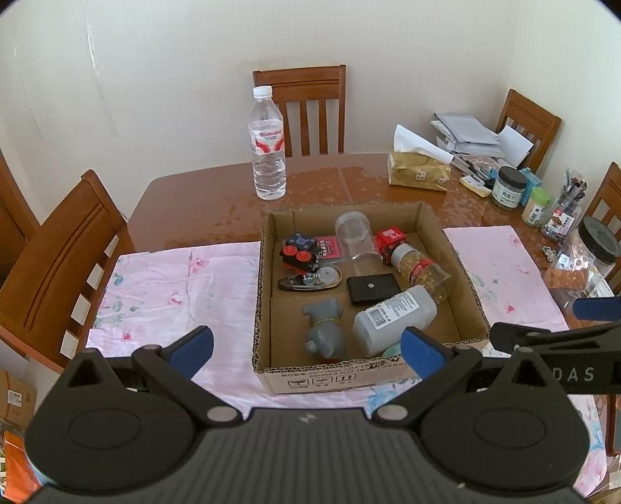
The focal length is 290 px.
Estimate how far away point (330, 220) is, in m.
0.436
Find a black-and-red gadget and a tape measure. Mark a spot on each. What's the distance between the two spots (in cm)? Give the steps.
Black-and-red gadget: pixel (299, 252), depth: about 37.9 cm
Tape measure: pixel (311, 279), depth: about 38.8 cm
Difference in the image plane: about 3.9 cm
Depth difference = 38.8 - 37.9 = 0.9 cm
Straight-line distance = sqrt(difference in the image plane^2 + depth difference^2) = sqrt(3.9^2 + 0.9^2) = 4.0 cm
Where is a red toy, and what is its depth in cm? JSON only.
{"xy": [390, 240], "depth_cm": 41.0}
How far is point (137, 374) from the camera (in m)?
0.081
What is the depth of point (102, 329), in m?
0.356
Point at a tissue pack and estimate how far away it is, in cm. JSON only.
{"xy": [419, 173], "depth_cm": 54.7}
